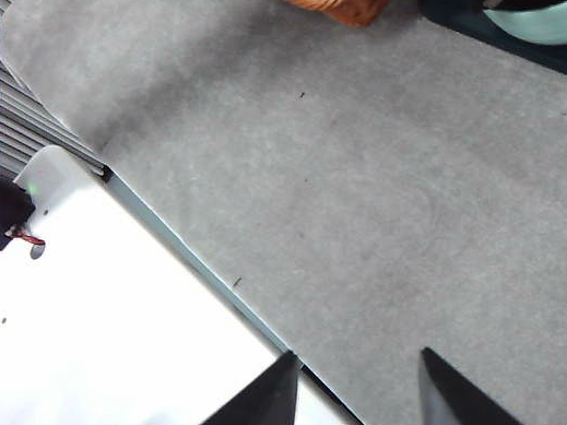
- fingertip approach offset of the wicker basket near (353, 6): 29 cm.
- the wicker basket alignment move from the gripper axis: Left: 0 cm / up: 11 cm.
